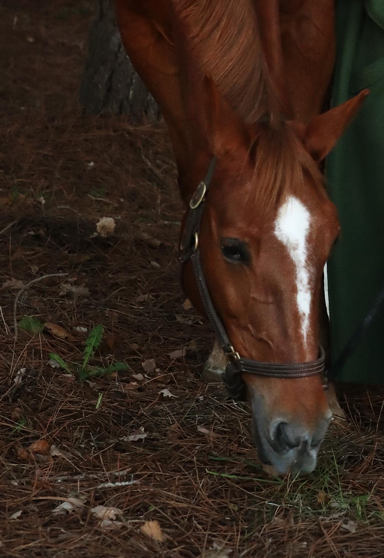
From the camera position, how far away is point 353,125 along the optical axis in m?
5.71

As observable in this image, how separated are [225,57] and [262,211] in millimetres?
931

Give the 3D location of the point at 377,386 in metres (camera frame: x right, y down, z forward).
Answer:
(0.85, 0.49, 6.74)

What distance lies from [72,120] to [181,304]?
4.04 metres

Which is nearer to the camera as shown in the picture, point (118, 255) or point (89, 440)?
point (89, 440)

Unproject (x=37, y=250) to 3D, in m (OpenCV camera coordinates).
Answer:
(-0.85, -0.16, 8.07)

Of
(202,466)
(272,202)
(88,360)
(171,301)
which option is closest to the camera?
(272,202)

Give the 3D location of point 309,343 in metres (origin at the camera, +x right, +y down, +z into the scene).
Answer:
(0.34, 0.19, 4.31)

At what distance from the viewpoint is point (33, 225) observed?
8.51 m

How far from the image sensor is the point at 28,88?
13.0 m

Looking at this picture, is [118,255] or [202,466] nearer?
[202,466]

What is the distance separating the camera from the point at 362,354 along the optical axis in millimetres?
5872

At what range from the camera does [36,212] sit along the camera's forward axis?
29.1ft

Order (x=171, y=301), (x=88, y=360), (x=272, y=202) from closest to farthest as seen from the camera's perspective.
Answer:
(x=272, y=202)
(x=88, y=360)
(x=171, y=301)

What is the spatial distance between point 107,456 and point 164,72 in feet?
6.41

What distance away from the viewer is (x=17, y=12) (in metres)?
17.2

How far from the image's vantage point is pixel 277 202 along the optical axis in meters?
4.26

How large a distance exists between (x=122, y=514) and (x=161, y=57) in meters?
2.57

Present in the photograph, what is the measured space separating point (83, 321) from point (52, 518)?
2580mm

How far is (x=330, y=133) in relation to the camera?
4.68 m

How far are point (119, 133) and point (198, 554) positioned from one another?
7205 millimetres

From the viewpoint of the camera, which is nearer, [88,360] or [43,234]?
[88,360]

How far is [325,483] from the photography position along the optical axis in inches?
195
